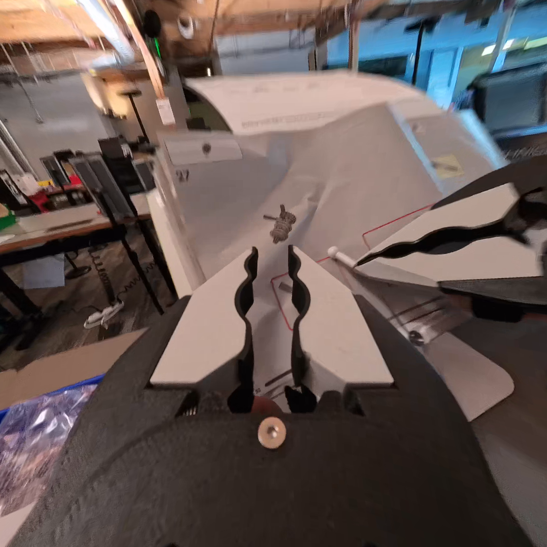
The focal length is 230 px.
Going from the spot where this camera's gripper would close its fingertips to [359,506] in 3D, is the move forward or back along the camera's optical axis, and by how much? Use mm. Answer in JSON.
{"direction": "back", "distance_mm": 112}

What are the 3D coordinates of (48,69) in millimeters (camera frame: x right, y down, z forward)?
(-4461, -4049, 4552)

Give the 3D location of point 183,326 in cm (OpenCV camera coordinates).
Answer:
(-3.1, 1.8, 8.0)

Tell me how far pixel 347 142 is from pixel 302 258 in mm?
159

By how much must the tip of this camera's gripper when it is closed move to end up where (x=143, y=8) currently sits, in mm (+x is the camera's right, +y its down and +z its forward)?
(-2459, -5008, 4197)

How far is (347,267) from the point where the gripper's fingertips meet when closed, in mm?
75

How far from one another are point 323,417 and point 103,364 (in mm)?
516

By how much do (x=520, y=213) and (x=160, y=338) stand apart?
19.8 cm

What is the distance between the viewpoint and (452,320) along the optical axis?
0.18 m

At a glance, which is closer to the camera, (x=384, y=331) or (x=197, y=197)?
(x=384, y=331)

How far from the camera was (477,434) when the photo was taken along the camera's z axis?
26.3cm

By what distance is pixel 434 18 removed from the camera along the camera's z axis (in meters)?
2.90

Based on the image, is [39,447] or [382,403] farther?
[39,447]

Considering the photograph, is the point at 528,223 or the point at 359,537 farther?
the point at 528,223

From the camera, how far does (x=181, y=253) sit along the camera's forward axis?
0.18 m

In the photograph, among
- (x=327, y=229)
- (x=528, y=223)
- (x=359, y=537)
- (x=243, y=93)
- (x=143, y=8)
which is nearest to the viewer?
(x=359, y=537)

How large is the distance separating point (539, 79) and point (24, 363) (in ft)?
8.92

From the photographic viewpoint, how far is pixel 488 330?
374mm

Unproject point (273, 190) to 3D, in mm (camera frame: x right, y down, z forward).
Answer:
(0, -70, 195)

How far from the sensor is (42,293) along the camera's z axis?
2.32 metres

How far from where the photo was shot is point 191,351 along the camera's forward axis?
0.234 feet

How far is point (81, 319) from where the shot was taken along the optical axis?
72.65 inches

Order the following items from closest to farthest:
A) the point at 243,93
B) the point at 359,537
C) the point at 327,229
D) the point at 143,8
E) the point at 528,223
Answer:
the point at 359,537, the point at 528,223, the point at 327,229, the point at 243,93, the point at 143,8

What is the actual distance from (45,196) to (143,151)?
143.3 cm

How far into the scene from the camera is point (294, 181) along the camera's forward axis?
7.94 inches

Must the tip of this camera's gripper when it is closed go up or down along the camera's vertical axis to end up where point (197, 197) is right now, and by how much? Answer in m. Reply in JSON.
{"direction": "up", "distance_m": 0.040}

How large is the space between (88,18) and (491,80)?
6.51 meters
